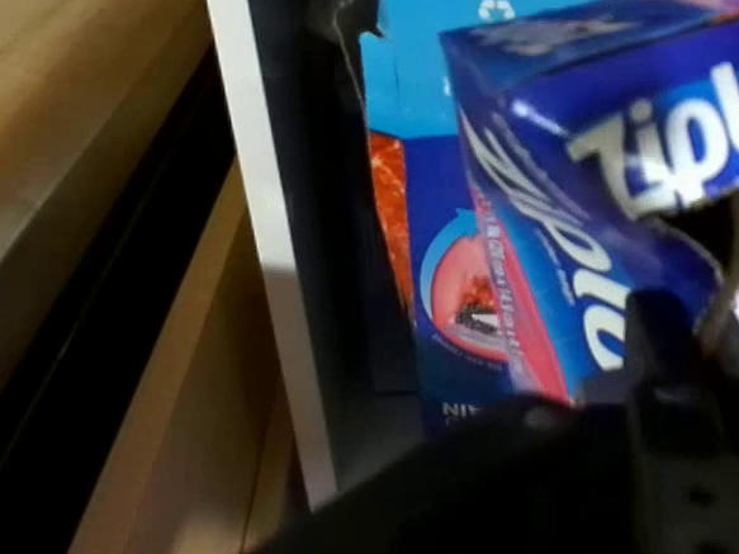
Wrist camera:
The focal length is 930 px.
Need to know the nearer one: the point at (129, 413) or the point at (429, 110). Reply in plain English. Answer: The point at (429, 110) is closest.
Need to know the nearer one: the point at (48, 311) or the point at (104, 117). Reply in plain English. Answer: The point at (48, 311) is closest.
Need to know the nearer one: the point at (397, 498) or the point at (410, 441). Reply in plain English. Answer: The point at (397, 498) is closest.
